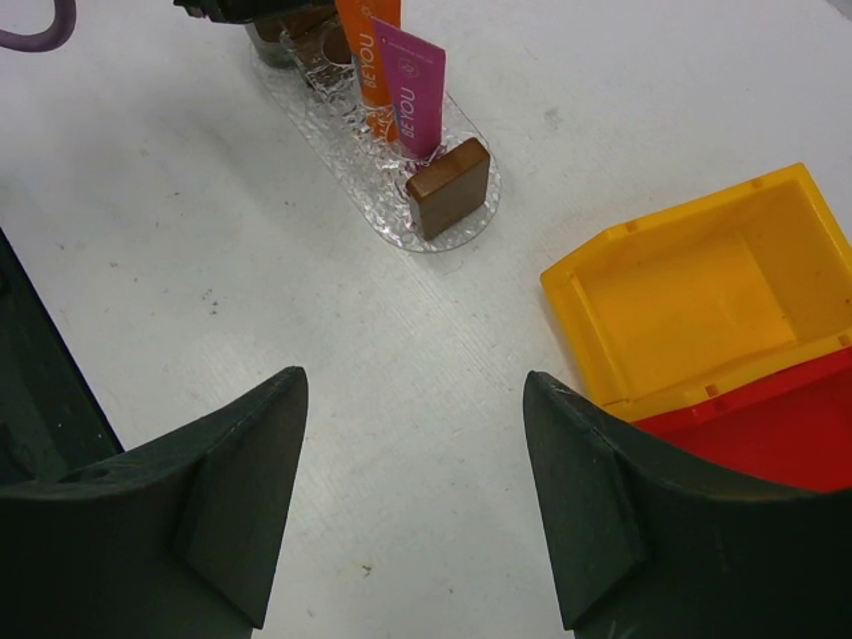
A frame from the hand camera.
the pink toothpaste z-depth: 286 millimetres
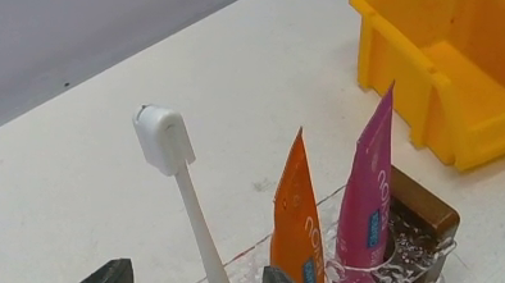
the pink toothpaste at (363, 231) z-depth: 270 millimetres
